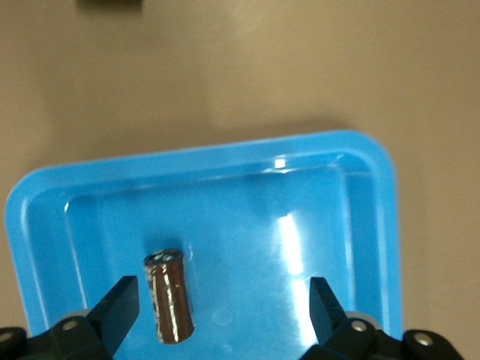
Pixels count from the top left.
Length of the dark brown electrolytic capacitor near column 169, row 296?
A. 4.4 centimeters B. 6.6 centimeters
B. 6.6 centimeters
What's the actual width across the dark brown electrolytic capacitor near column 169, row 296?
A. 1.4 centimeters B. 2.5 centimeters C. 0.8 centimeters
B. 2.5 centimeters
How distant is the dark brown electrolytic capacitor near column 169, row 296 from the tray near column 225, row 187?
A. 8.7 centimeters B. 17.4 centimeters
A. 8.7 centimeters
